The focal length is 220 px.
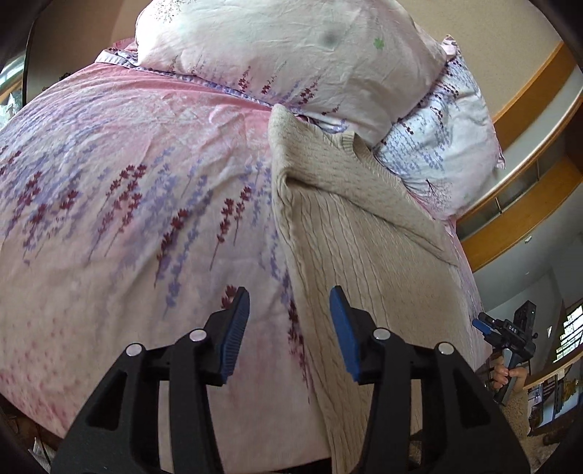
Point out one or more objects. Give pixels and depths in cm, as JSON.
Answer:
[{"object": "sweater", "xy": [364, 233], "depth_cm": 25.7}, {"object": "bed", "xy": [128, 182], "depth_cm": 13.6}, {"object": "pillows", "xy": [292, 55], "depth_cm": 23.9}]

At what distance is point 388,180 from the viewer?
0.458 m

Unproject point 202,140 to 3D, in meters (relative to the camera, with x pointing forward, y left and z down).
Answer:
(0.205, 0.092, -0.101)

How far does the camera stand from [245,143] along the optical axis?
0.244 metres

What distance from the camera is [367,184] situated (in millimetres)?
316

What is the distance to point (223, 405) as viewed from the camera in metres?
0.098

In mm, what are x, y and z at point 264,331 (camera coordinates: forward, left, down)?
(140, 17, 63)

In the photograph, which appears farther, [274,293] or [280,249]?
[280,249]

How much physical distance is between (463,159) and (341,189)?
43.1 centimetres

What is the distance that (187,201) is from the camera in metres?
0.159

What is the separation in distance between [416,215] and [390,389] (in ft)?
1.364

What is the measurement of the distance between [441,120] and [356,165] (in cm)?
26.8

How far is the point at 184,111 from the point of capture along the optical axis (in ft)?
0.715

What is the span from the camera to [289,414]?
0.370ft

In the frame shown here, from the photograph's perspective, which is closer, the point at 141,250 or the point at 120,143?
the point at 141,250

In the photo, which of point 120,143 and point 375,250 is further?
point 375,250

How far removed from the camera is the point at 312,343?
14.1 cm

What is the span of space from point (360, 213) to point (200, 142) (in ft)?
0.698
